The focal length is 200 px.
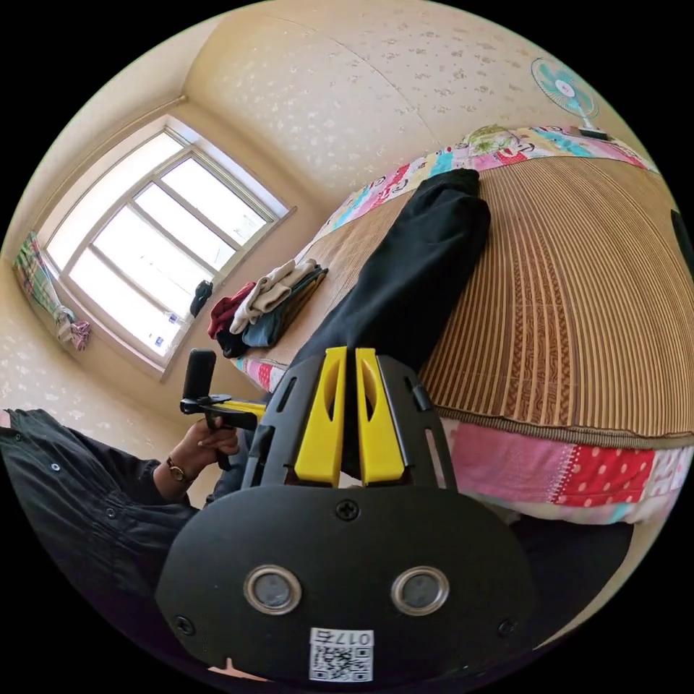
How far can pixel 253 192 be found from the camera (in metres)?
1.51

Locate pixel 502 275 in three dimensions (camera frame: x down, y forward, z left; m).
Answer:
(-0.111, 0.228, -0.224)

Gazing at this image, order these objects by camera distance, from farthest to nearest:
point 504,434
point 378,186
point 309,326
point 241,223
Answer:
point 241,223 > point 378,186 > point 309,326 > point 504,434

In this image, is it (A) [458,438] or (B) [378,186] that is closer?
(A) [458,438]

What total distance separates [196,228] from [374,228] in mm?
1693

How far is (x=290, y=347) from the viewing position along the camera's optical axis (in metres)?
0.55

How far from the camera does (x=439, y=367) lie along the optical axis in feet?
0.75

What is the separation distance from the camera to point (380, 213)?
723 mm

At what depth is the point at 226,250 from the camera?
1515 mm

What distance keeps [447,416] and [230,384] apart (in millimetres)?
1731

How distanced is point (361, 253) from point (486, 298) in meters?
0.47

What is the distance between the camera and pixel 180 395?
126.6cm

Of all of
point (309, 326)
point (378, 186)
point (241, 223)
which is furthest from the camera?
point (241, 223)

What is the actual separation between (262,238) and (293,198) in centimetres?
56.4

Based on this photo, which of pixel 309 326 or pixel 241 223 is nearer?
pixel 309 326

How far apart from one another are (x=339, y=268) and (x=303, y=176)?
66.51 inches

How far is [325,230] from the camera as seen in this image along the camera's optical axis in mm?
1218

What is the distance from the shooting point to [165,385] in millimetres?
1189

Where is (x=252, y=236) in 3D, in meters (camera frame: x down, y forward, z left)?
(-1.134, 1.663, 0.922)

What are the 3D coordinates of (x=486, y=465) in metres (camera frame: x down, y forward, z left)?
(0.106, 0.144, -0.131)

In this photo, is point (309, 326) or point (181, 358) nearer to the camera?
point (309, 326)

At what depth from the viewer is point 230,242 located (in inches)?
59.49

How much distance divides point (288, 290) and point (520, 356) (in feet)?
2.02
